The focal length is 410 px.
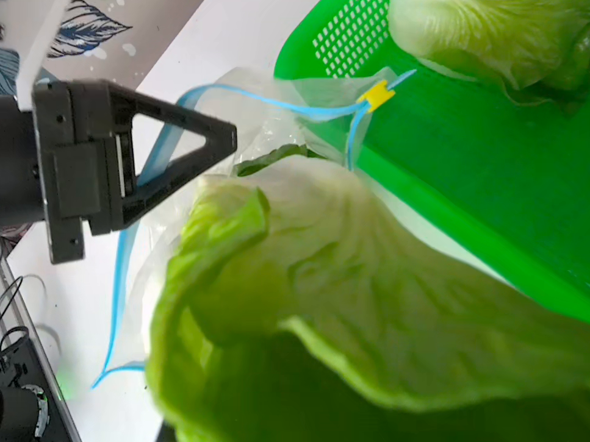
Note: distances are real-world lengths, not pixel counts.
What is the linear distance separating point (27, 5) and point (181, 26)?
24.24 inches

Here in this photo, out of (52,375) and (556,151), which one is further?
(52,375)

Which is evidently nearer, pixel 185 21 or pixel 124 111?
pixel 124 111

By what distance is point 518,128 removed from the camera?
0.406 metres

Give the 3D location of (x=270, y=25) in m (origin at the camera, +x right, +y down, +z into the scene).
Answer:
(-0.035, -0.258, 0.560)

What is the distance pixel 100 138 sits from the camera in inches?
5.85

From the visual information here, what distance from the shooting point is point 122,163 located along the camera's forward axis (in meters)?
0.184

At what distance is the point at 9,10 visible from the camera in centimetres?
14.4

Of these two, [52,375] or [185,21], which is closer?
[52,375]

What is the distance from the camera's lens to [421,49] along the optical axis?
411mm

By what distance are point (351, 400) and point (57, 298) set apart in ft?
1.825

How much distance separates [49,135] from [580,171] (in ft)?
1.293

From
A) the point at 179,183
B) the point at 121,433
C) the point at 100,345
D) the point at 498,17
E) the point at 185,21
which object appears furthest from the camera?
the point at 185,21

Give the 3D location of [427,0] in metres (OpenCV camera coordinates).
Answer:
(0.116, -0.187, 0.387)

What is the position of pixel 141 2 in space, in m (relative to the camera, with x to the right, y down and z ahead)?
(-0.256, -0.343, 0.620)

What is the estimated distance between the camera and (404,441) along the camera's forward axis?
0.095 m

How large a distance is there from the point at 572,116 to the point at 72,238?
40.5cm

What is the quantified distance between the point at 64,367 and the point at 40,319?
0.088 m

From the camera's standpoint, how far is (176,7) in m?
0.672

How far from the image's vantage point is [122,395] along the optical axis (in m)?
0.450

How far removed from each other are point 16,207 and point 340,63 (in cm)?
36.6

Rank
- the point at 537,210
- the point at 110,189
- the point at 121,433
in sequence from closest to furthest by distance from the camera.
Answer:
the point at 110,189
the point at 537,210
the point at 121,433

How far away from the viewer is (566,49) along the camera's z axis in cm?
32.4
